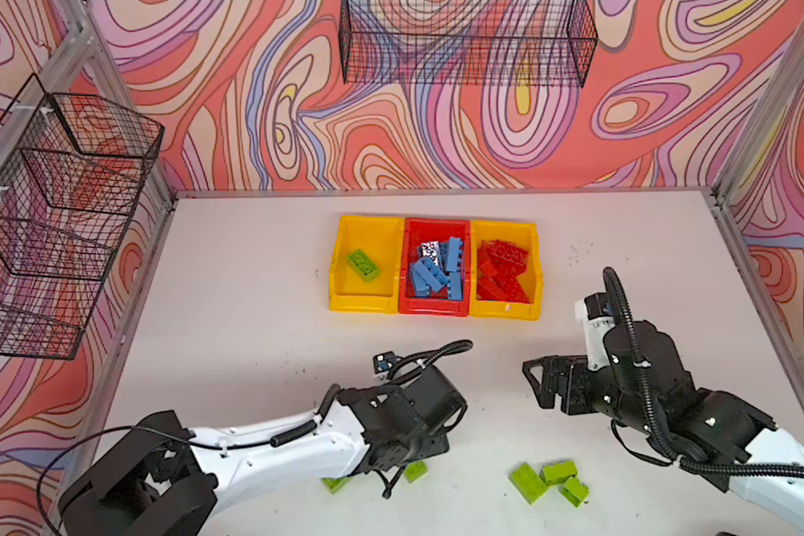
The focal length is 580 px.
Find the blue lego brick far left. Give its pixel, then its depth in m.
(427, 275), 1.038 m
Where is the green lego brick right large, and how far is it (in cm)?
(525, 479), 84.6 cm
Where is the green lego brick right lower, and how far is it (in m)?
(574, 490), 0.825 m
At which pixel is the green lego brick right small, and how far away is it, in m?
(551, 472), 0.842 m
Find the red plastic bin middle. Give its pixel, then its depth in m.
(416, 231), 1.069 m
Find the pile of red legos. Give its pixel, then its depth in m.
(501, 264), 1.087 m
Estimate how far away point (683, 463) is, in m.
0.549
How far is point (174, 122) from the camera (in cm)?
114.9
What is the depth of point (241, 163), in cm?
122.7
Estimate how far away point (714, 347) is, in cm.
101.6
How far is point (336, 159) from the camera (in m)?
1.223
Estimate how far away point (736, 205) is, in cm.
125.9
